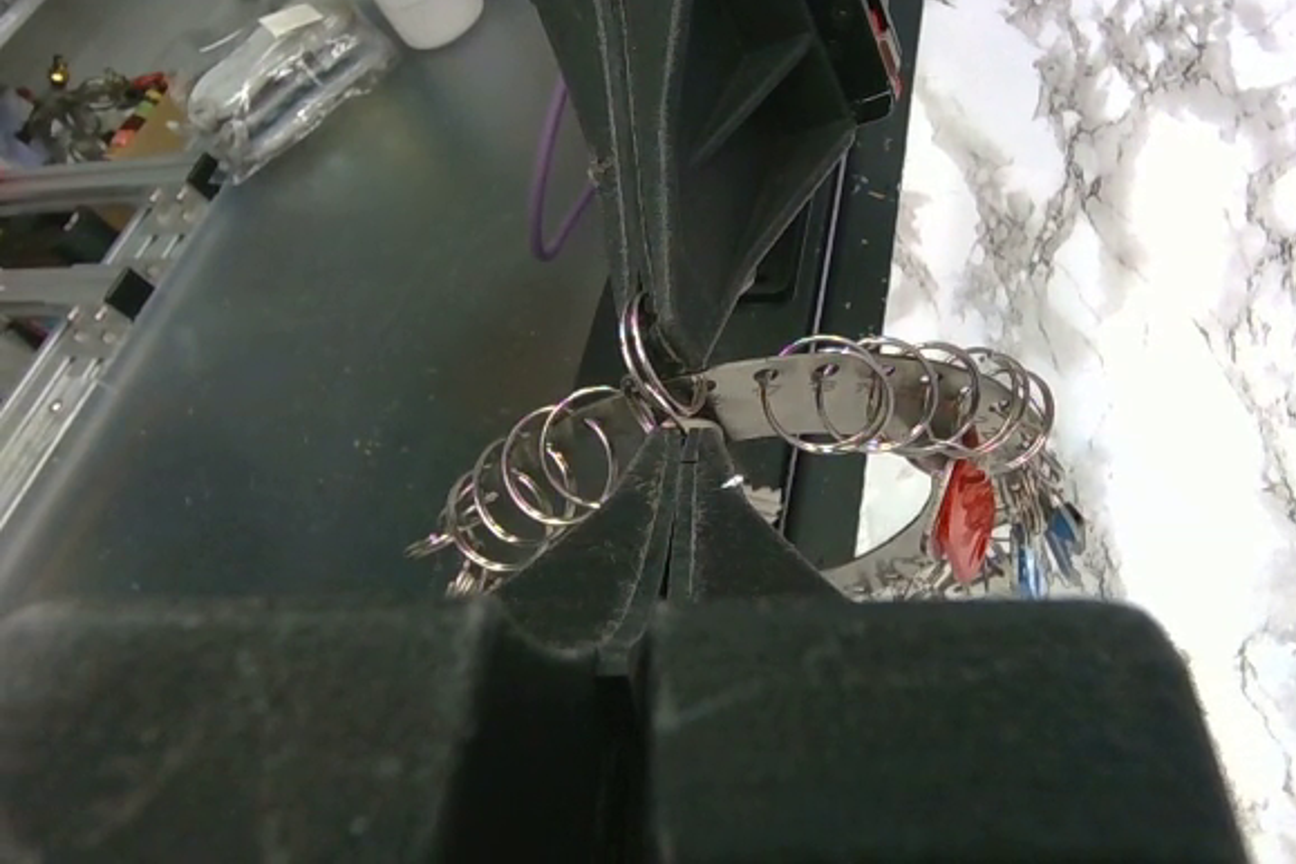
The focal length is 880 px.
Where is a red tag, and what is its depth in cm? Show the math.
Position in the image: (963, 533)
Edges: (953, 569), (978, 469)
Apparent size = sqrt((978 - 953)^2 + (569 - 469)^2) = 103 px
Actual size: about 2.1 cm
Distance = focal length * actual size / apparent size = 880 * 2.1 / 103 = 17.9 cm
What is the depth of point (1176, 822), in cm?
2.9
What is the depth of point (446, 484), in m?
0.467
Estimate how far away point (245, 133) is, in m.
0.671
